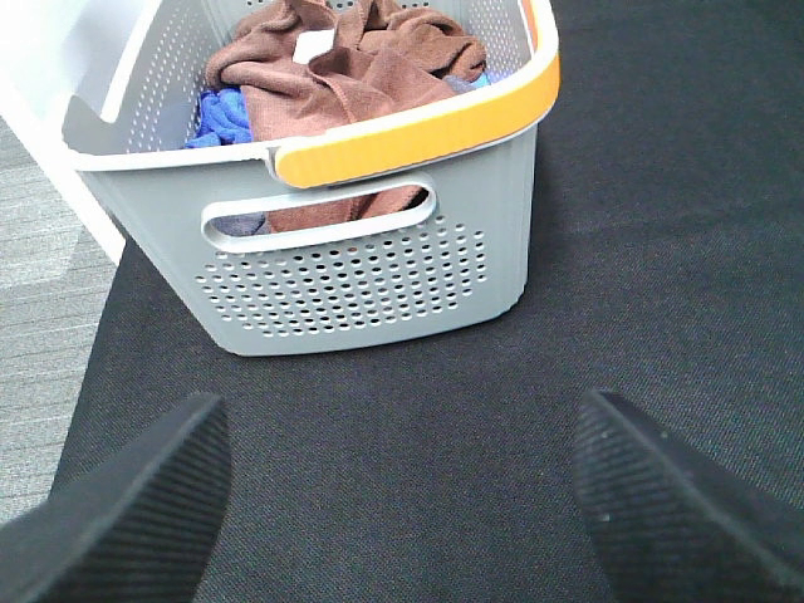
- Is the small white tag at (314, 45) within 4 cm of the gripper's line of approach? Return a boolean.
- false
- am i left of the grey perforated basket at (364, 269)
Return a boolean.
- false
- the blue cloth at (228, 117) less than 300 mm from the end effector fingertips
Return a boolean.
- false
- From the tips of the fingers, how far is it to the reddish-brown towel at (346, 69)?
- 43.6 cm
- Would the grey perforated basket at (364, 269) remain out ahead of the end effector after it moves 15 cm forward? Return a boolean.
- true
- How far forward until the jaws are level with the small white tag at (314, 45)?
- 41.8 cm
